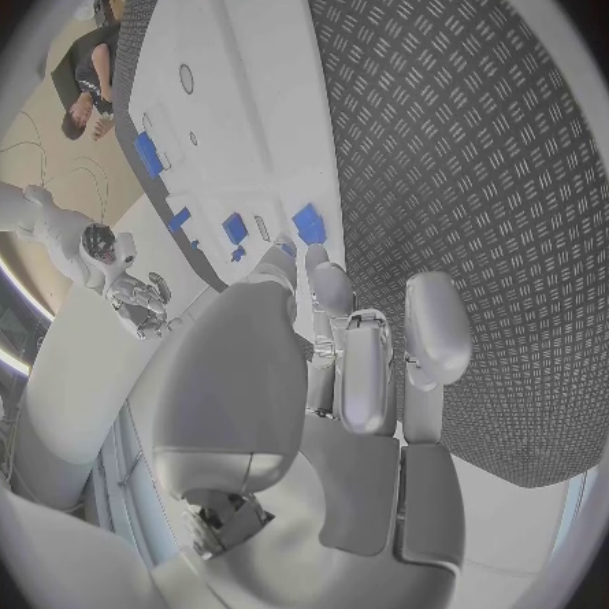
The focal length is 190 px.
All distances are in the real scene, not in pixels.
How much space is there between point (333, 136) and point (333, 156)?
0.033ft

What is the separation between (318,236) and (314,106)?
0.073 m

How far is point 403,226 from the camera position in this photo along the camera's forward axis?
0.327 ft

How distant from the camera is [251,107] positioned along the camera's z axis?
0.306 ft

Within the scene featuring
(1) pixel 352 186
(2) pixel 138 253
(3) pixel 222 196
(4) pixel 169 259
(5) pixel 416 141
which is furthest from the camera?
(4) pixel 169 259

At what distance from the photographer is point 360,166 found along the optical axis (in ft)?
0.305

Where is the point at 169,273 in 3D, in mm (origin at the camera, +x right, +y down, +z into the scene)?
(-1126, -216, 1295)

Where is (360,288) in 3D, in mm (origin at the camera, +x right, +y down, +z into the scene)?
(49, -12, 159)

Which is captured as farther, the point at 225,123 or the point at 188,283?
the point at 188,283

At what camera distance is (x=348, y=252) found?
0.468 ft

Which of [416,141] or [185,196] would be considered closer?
[416,141]

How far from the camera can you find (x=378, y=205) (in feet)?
0.334

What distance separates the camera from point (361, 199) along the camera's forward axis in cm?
10.6

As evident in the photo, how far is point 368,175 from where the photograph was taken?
94 millimetres

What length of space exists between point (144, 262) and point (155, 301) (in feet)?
4.124

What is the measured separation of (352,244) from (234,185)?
0.116 metres

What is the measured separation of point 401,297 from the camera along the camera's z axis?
0.134m

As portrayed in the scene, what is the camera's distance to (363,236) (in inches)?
4.87

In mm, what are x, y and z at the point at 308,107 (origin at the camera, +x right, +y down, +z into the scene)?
(3, -88, 81)

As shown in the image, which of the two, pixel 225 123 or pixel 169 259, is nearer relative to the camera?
pixel 225 123

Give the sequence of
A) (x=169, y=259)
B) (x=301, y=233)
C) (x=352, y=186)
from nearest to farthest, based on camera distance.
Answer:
(x=352, y=186)
(x=301, y=233)
(x=169, y=259)

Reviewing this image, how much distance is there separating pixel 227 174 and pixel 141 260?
149.7 centimetres

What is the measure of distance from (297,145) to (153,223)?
1567mm
